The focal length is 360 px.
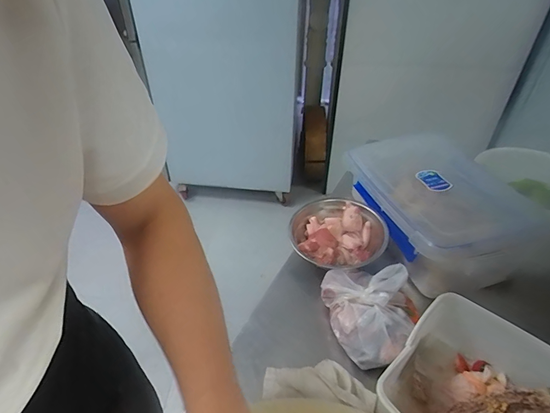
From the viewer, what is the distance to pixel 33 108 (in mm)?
210

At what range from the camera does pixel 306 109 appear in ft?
6.680

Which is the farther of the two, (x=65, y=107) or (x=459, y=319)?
(x=459, y=319)

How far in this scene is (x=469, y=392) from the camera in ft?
1.679

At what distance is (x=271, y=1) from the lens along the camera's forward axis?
4.346ft

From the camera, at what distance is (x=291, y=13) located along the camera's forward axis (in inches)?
51.07

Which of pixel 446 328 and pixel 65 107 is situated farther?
pixel 446 328

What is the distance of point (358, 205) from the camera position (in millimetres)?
748

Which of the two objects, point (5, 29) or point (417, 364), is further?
point (417, 364)

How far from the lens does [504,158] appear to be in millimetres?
921

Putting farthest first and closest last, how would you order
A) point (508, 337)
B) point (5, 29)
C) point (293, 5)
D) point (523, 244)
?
point (293, 5), point (523, 244), point (508, 337), point (5, 29)

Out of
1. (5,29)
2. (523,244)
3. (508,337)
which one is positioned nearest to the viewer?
(5,29)

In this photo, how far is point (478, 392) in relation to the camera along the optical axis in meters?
0.508

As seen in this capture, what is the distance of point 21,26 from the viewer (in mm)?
196

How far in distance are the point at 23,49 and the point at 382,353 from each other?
0.530 m

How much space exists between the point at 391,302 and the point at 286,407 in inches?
9.27

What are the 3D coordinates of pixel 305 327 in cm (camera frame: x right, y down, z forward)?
(5.2, 20.6, 62.3)

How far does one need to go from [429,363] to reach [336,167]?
1.362 m

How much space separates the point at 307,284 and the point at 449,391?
0.925 feet

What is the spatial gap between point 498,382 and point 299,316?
0.308 m

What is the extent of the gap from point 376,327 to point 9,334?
0.455m

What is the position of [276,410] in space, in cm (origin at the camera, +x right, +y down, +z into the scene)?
(0.1, 24.0, 43.0)

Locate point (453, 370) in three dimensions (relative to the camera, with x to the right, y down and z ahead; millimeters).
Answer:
(265, 243, 540)
